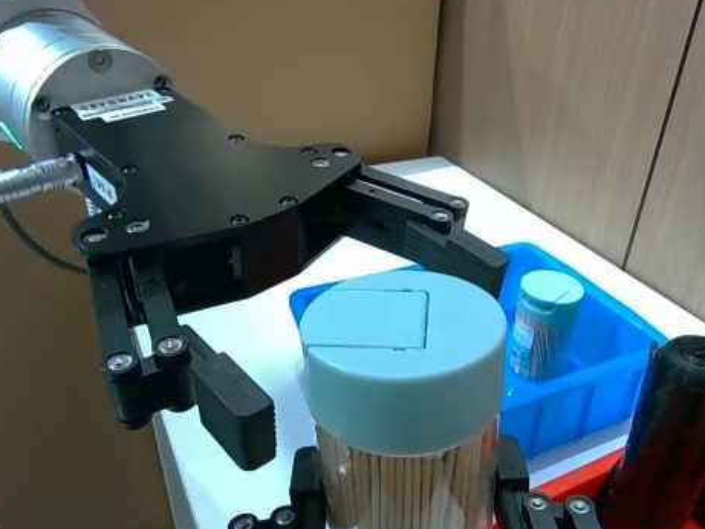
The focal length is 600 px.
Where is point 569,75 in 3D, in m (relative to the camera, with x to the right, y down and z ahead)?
(0.242, -0.211, 0.659)

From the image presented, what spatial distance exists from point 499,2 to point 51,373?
740 mm

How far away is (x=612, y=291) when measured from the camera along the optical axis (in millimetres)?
611

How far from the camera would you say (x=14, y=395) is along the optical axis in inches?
31.39

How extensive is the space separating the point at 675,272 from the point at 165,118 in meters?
0.55

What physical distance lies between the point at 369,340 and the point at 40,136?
0.498ft

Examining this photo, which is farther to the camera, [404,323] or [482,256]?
[482,256]

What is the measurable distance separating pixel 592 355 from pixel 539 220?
29.6cm

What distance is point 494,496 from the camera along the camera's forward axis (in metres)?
0.14

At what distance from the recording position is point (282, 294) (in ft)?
1.95

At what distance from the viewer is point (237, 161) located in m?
0.19

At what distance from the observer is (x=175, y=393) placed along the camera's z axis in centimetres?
13.3

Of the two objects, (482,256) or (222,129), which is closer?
(482,256)

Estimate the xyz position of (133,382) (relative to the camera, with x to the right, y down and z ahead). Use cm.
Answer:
(-4.5, 2.5, 12.8)

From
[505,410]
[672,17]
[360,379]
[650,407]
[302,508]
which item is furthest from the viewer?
[672,17]

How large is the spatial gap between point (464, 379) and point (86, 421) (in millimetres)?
867

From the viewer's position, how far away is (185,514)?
3.286ft

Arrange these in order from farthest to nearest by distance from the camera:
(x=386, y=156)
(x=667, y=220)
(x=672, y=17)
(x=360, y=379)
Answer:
1. (x=386, y=156)
2. (x=667, y=220)
3. (x=672, y=17)
4. (x=360, y=379)

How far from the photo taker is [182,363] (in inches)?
5.14

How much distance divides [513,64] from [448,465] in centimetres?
69.9

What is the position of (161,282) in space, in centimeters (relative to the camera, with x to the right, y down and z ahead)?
(-4.6, 0.4, 14.7)

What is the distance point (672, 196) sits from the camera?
57.1cm

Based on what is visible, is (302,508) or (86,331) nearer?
(302,508)
